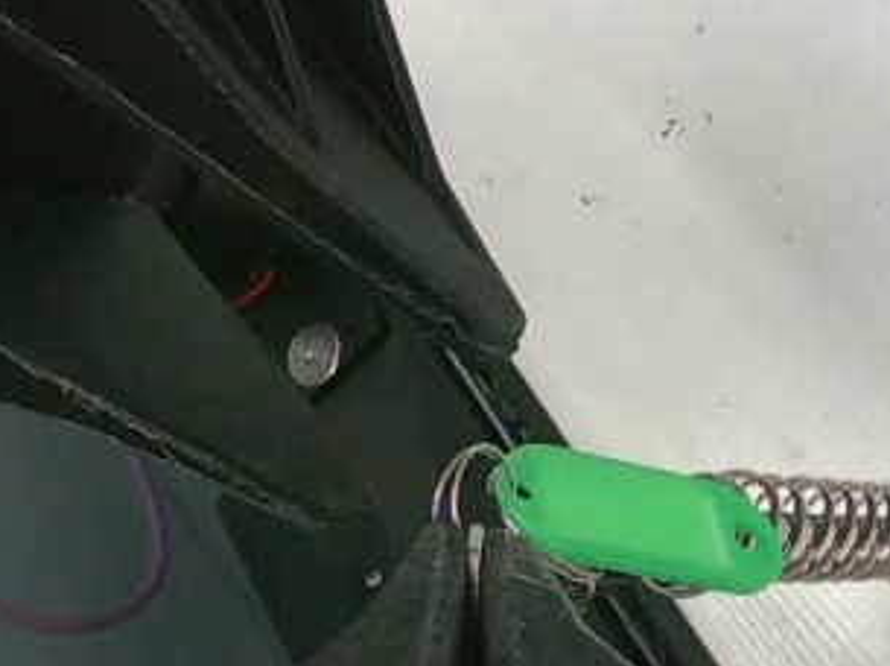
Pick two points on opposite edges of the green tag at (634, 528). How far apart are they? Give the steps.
Actual span ≈ 1.7 cm
Endpoints: (626, 569), (647, 469)
Span in the image = √((647 − 626)² + (569 − 469)²) = 102 px
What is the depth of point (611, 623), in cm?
43.3
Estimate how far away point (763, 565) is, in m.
0.183
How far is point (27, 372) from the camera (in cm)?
15.9
